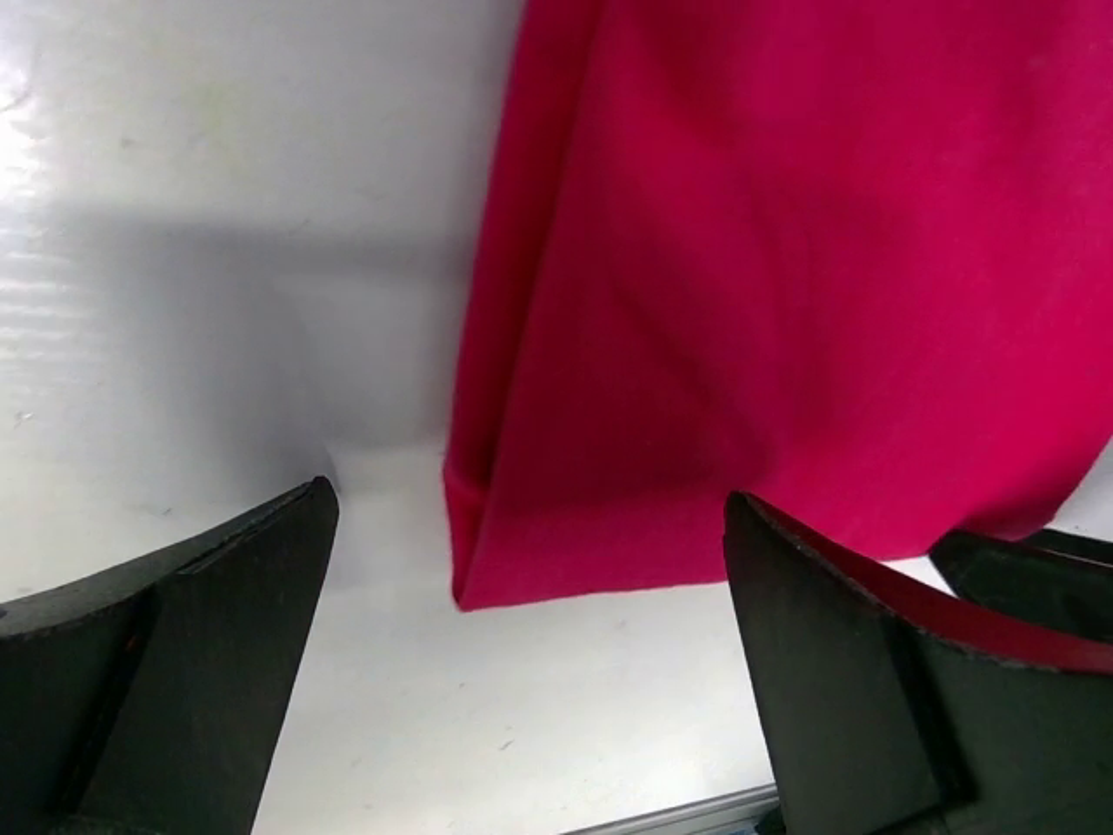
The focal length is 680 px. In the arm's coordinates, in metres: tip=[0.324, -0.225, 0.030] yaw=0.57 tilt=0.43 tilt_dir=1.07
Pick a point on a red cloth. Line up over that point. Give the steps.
Red cloth: pixel (793, 261)
Spot straight below the gripper: (519, 486)
Gap right in the image ≈ 0.064 m
Gap up in the image ≈ 0.044 m
Image right, in the arm's axes = (cos(yaw), sin(yaw)) = (cos(0.57), sin(0.57)) = (0.842, 0.540)
Image up, in the arm's axes = (-sin(yaw), cos(yaw)) = (-0.540, 0.842)
Move = gap right * image right + gap up * image up = 0.064 * (0.842, 0.540) + 0.044 * (-0.540, 0.842) = (0.030, 0.072) m
Target = tip + move = (0.324, -0.225) + (0.030, 0.072) = (0.354, -0.153) m
Length of the move = sqrt(0.030^2 + 0.072^2) = 0.078 m
Already lined up (within 0.02 m)? 0.078 >= 0.02, so no
